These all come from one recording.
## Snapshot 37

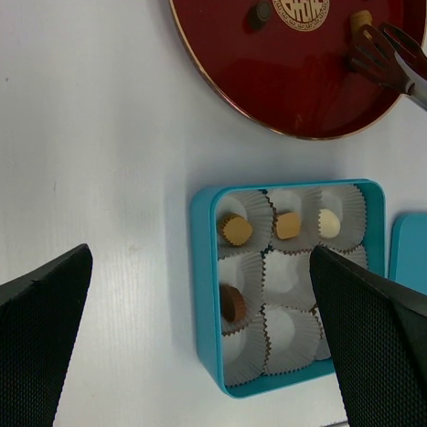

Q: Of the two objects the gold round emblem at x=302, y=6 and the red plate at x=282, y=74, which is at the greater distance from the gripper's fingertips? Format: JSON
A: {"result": "gold round emblem"}
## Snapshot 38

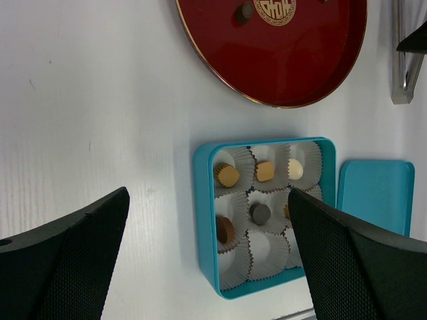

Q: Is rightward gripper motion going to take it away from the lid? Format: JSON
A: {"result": false}
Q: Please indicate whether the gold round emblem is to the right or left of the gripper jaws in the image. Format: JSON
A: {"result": "right"}
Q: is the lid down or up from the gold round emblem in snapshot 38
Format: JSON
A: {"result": "down"}
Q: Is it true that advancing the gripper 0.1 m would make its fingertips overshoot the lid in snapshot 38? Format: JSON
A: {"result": false}
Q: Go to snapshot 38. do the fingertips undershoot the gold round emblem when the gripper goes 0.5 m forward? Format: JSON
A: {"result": false}
